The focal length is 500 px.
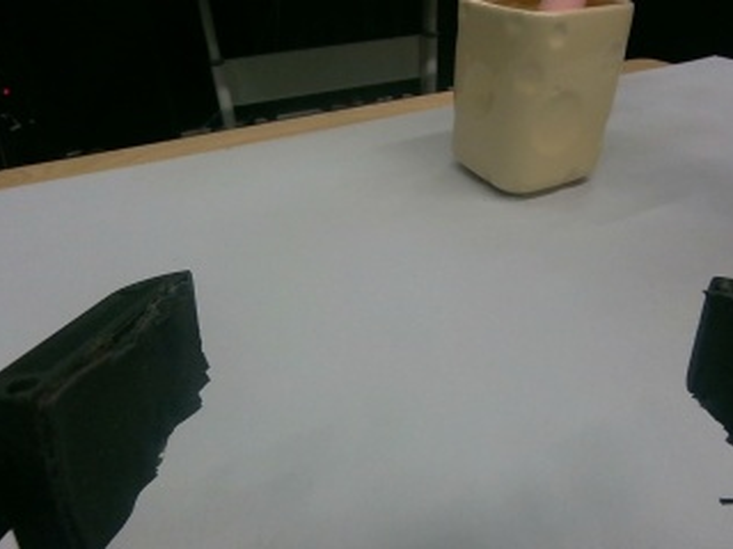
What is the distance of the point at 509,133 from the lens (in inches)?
11.69

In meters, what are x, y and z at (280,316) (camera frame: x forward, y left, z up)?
(0.243, 0.041, -0.020)

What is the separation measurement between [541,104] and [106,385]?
278mm

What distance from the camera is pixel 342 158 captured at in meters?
0.39

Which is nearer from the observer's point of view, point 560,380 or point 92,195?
point 560,380

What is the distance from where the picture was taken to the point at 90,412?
0.204ft

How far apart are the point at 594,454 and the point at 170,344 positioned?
15.5cm

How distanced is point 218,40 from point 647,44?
123.1 cm

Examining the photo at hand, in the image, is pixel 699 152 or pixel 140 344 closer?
pixel 140 344

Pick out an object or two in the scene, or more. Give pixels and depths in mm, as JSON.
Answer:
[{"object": "cup", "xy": [541, 97], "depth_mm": 278}]

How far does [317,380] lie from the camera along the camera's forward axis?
8.23 inches

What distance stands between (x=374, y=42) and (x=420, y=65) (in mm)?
200

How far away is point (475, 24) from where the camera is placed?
0.953ft

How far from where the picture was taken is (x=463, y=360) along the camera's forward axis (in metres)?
0.21

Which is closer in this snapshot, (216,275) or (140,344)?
(140,344)

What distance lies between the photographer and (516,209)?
1.024ft

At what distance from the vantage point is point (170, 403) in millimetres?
79

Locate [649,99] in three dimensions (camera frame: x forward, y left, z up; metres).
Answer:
(0.470, -0.278, 0.173)
